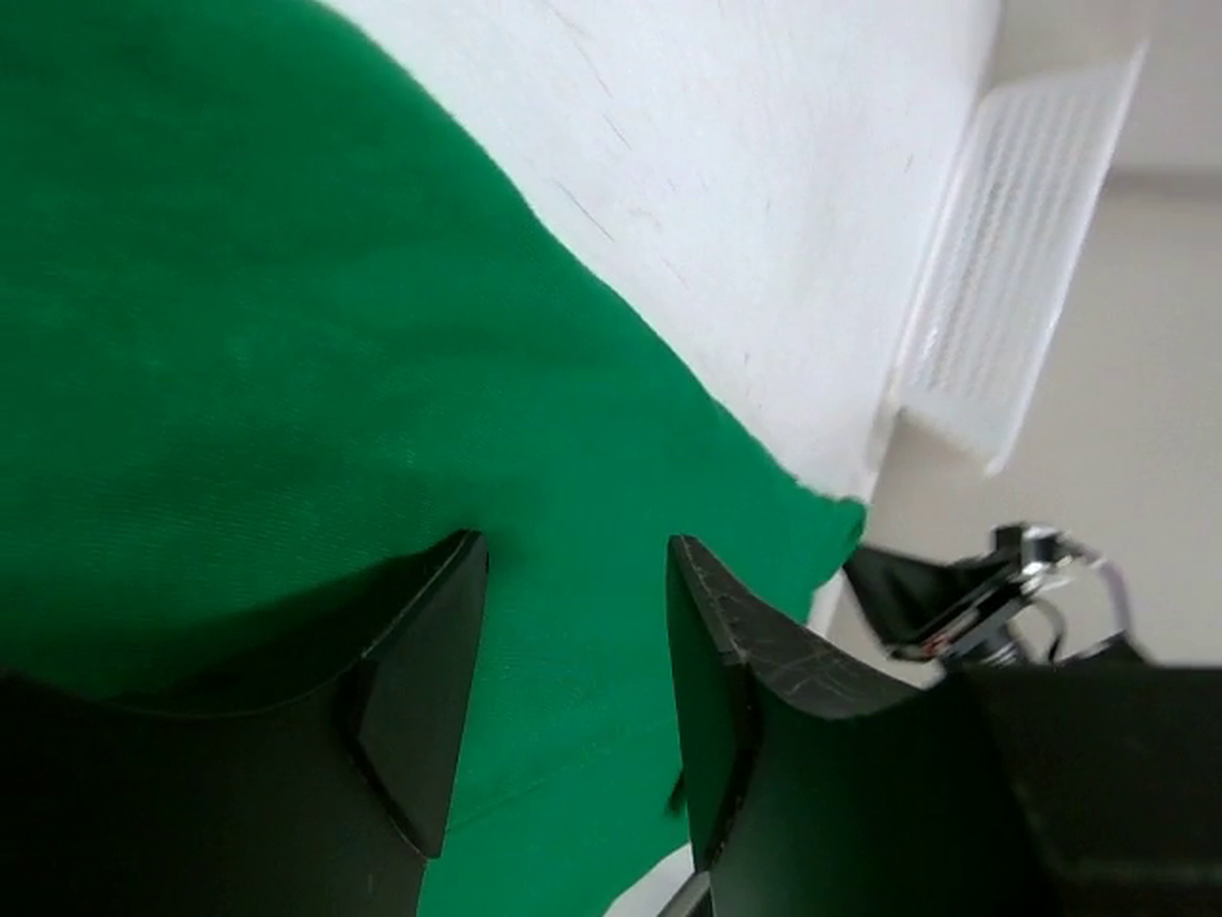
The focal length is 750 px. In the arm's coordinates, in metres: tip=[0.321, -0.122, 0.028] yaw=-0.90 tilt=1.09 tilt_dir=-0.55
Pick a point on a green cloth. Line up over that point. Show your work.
Green cloth: at (302, 348)
Where the gripper would land: (507, 527)
Offset right in the image ≈ -0.038 m
Offset up in the image ≈ 0.054 m
Image right, in the arm's axes = (cos(yaw), sin(yaw)) = (cos(-0.90), sin(-0.90)) = (0.622, -0.783)
Image up, in the arm's axes = (-sin(yaw), cos(yaw)) = (0.783, 0.622)
Move = offset right · image right + offset up · image up = -0.038 · (0.622, -0.783) + 0.054 · (0.783, 0.622) = (0.019, 0.063) m
Goal = tip + move = (0.321, -0.122) + (0.019, 0.063) = (0.340, -0.059) m
Distance to move = √(0.019² + 0.063²) = 0.066 m
Lined up before the move (within 0.02 m)? 0.066 ≥ 0.02, so no
